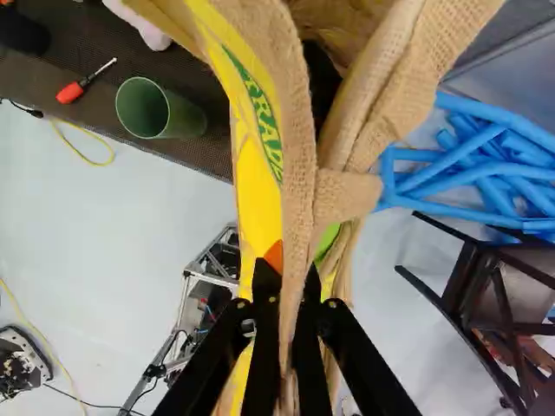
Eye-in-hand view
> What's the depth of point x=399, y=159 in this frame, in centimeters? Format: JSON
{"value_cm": 107.5}
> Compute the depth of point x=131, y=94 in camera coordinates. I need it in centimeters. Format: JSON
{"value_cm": 33.1}
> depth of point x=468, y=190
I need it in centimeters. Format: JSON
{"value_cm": 112.8}
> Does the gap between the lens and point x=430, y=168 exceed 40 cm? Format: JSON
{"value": true}
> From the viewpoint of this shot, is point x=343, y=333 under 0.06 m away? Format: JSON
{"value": false}
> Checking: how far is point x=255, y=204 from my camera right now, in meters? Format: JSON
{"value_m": 0.241}
